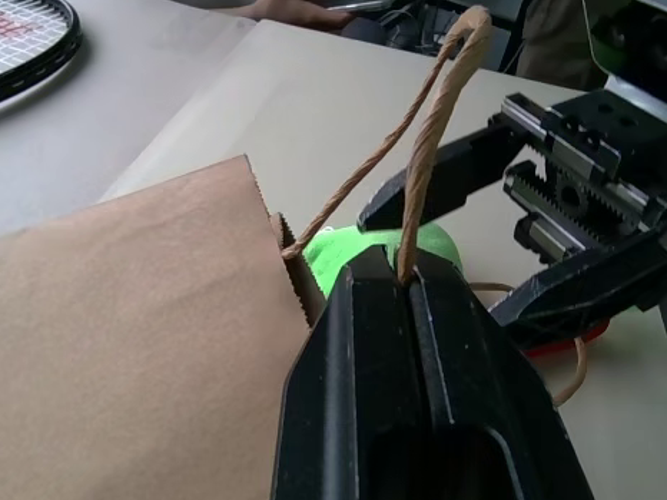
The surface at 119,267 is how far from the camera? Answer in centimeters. It's about 12.1 cm away.
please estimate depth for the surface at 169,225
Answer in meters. Its depth is about 0.129 m.
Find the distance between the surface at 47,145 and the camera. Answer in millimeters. About 400 mm from the camera.
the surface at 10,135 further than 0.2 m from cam yes
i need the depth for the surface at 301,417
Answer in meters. Roughly 0.062 m from the viewpoint.
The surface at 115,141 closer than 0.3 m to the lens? no
